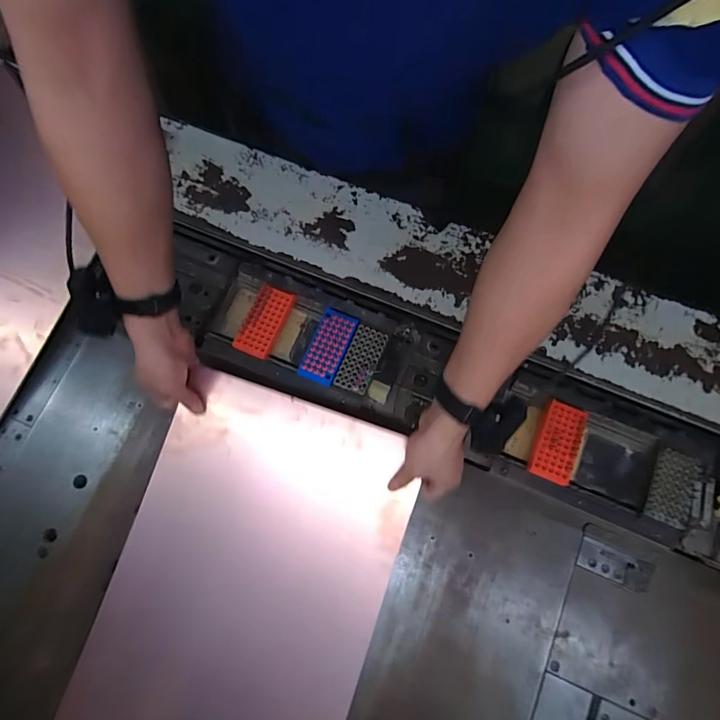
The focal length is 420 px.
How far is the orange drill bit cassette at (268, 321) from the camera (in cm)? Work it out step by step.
Opposite edges: (280, 289), (247, 354)
Actual span ≈ 11.4 cm
Span in the image = sqrt((280 - 247)^2 + (354 - 289)^2) = 73 px
Depth = focal length * actual span / span in the image = 420 * 11.4 / 73 = 65.6 cm
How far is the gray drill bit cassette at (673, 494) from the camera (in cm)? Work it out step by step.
Opposite edges: (685, 454), (667, 525)
Actual span ≈ 10.3 cm
Span in the image = sqrt((685 - 667)^2 + (525 - 454)^2) = 73 px
Depth = focal length * actual span / span in the image = 420 * 10.3 / 73 = 59.3 cm
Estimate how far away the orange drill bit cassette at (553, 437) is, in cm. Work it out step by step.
Opposite edges: (570, 405), (547, 481)
Actual span ≈ 11.5 cm
Span in the image = sqrt((570 - 547)^2 + (481 - 405)^2) = 79 px
Depth = focal length * actual span / span in the image = 420 * 11.5 / 79 = 61.1 cm
